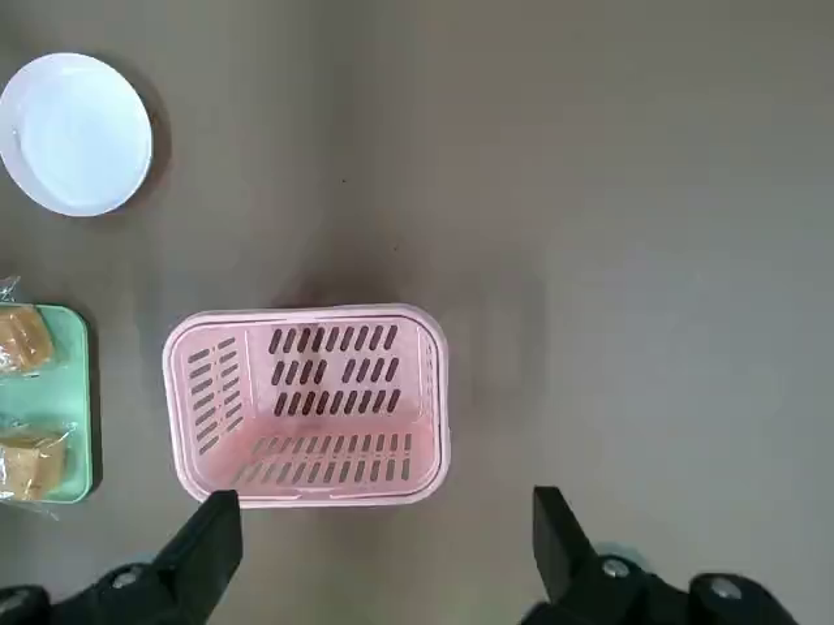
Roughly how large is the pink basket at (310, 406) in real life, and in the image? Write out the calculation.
Real span ≈ 27.3 cm
Edge pixels: (169, 411), (446, 403)
Span in the image = √((446 − 169)² + (411 − 403)²) = 277 px
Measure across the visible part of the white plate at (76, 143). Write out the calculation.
Real span ≈ 18.4 cm
Edge pixels: (76, 54), (76, 215)
Span in the image = 215 − 54 = 161 px
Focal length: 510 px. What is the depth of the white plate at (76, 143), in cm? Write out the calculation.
Distance from the camera = focal length × real span / span in the image = 510 × 18.4 / 161 = 58.3 cm
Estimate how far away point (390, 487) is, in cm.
50.3
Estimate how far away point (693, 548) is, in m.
0.66
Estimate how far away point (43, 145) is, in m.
0.60
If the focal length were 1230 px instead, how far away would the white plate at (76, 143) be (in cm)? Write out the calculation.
Distance from the camera = focal length × real span / span in the image = 1230 × 18.4 / 161 = 140.6 cm
